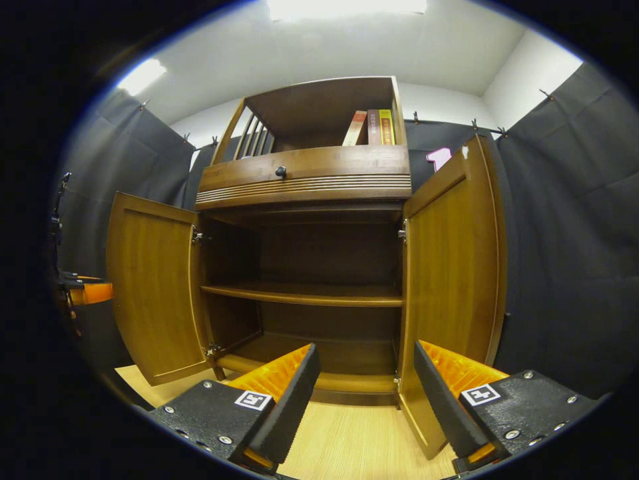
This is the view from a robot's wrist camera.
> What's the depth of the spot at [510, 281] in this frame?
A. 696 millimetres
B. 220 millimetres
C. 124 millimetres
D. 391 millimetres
A
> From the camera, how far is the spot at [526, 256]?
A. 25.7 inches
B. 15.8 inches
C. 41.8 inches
A
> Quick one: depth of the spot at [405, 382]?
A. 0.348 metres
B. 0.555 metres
A
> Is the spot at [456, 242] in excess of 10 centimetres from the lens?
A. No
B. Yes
B
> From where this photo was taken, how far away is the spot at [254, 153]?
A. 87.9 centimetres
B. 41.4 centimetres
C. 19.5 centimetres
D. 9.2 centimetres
A
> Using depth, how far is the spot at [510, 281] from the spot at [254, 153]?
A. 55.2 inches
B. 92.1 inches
A
